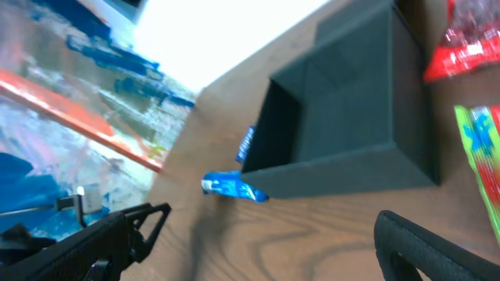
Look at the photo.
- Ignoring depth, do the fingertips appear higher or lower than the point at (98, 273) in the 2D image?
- Higher
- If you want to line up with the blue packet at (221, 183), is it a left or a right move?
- Left
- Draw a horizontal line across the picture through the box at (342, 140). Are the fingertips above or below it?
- Below
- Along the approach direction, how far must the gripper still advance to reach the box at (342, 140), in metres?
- 0.227 metres
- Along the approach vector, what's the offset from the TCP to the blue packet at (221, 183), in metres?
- 0.301 metres
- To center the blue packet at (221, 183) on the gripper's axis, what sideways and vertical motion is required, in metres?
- Left by 0.048 metres, down by 0.184 metres
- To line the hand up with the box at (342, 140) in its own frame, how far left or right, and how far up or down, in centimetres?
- Right by 12.2 centimetres, down by 6.7 centimetres
